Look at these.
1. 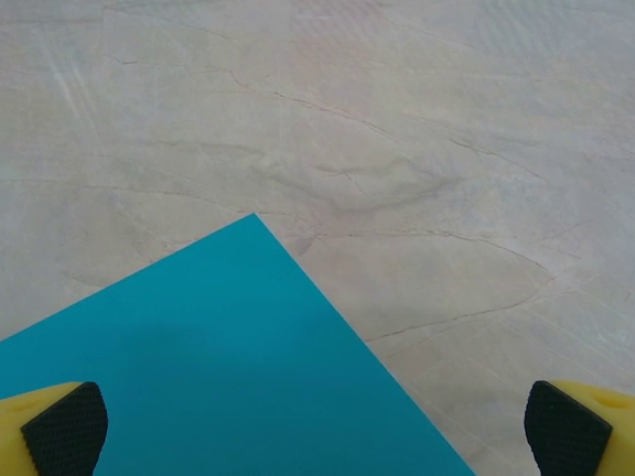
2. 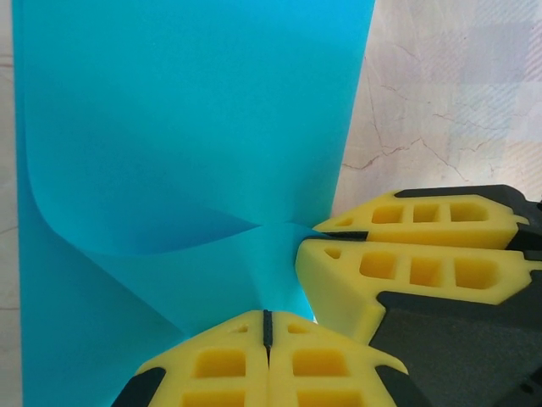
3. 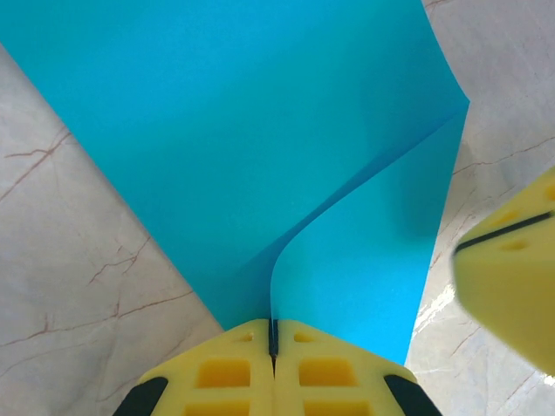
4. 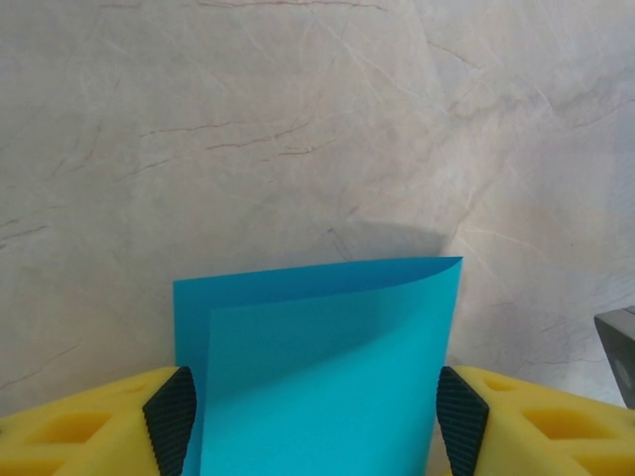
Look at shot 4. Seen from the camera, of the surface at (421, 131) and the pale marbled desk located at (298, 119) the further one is the surface at (421, 131).
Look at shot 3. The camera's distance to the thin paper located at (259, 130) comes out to 8.6 centimeters.
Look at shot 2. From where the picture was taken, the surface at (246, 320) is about 8.3 centimeters away.
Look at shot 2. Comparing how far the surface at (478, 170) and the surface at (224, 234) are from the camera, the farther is the surface at (478, 170).
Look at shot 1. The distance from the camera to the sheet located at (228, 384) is 14.6 centimeters.
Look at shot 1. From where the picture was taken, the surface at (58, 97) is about 24.5 centimeters away.
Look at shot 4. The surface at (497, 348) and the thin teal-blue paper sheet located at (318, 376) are 9.8 centimeters apart.
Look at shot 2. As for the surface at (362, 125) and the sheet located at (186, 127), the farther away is the surface at (362, 125).
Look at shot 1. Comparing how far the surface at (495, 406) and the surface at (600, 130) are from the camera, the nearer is the surface at (495, 406).
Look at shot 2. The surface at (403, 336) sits 8.1 centimeters from the camera.
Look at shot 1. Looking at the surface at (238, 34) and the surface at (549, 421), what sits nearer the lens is the surface at (549, 421).
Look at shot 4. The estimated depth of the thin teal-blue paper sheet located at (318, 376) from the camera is 11.7 centimeters.
